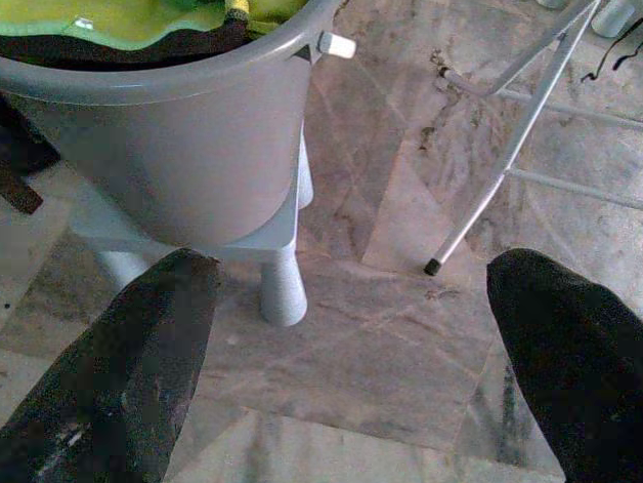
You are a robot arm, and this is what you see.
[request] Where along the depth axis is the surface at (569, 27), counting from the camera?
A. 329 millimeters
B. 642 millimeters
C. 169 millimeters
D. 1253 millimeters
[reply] B
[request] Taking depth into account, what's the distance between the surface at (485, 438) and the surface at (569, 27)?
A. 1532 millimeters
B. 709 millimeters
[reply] B
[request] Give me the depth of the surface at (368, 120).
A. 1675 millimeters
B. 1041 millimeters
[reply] B
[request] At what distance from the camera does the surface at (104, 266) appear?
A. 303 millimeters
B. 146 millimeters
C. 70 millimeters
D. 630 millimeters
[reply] D
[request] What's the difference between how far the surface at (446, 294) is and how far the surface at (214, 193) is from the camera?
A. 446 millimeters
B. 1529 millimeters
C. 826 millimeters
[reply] A
